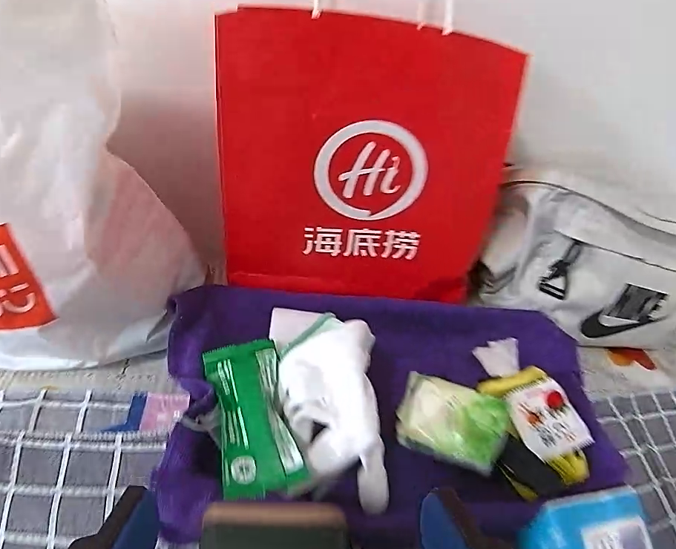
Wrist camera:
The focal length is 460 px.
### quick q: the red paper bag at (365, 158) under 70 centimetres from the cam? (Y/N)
Y

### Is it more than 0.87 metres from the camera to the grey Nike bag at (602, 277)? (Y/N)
N

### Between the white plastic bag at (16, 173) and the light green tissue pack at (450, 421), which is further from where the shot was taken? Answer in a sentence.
Of the light green tissue pack at (450, 421) and the white plastic bag at (16, 173), the one with the larger depth is the light green tissue pack.

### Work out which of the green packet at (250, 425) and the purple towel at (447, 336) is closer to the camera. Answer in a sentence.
In the comparison between the green packet at (250, 425) and the purple towel at (447, 336), the closer to the camera is the green packet.

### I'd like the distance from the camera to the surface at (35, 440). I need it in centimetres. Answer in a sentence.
The estimated depth of the surface at (35, 440) from the camera is 27.8 centimetres.

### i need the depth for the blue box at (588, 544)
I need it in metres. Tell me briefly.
The depth of the blue box at (588, 544) is 0.218 metres.

